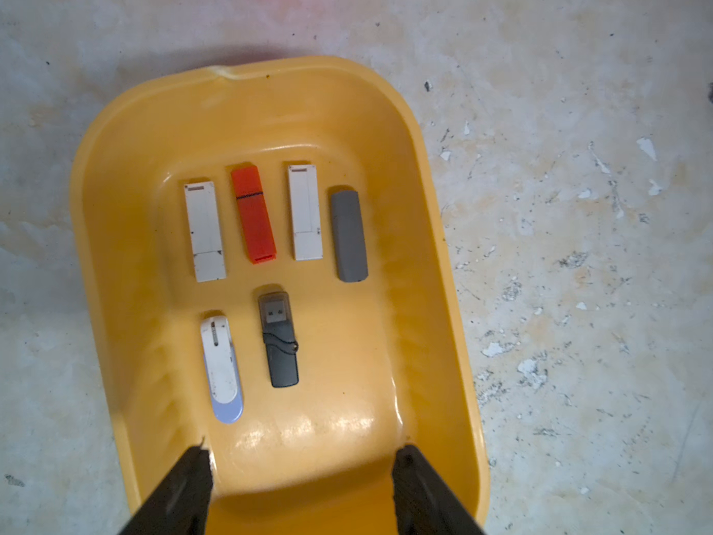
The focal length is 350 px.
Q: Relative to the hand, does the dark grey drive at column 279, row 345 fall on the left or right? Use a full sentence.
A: For alignment with the dark grey drive at column 279, row 345, the direction of travel is left.
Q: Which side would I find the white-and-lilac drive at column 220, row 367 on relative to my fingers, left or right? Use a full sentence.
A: The side of the gripper that the white-and-lilac drive at column 220, row 367 is on is the left.
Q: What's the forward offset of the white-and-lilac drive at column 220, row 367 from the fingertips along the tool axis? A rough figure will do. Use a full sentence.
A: Along the gripper's pointing direction, the white-and-lilac drive at column 220, row 367 lies ahead of the fingertips by 96 mm.
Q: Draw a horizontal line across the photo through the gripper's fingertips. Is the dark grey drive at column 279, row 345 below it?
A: No.
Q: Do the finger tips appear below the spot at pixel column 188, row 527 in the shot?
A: No.
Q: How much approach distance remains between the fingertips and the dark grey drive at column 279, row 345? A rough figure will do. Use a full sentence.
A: The fingertips would come level with the dark grey drive at column 279, row 345 after a forward move of 105 mm.
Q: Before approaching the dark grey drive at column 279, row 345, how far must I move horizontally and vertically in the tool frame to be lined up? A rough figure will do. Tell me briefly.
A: It's 18 mm to the left and 48 mm down.
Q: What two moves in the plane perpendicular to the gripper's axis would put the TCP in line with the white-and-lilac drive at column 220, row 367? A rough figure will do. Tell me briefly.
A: It's 53 mm to the left and 55 mm down.
